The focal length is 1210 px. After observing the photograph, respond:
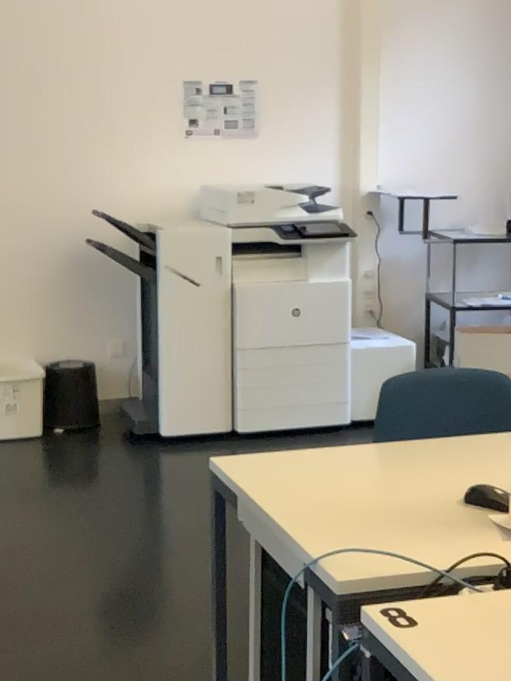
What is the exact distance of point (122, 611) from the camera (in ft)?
12.3

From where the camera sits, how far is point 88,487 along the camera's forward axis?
4956mm

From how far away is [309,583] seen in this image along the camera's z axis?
2.24 metres

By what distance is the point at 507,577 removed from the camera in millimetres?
2121

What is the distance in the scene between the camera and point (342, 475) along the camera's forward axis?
269 centimetres

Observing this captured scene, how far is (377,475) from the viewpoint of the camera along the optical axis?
2.69 metres
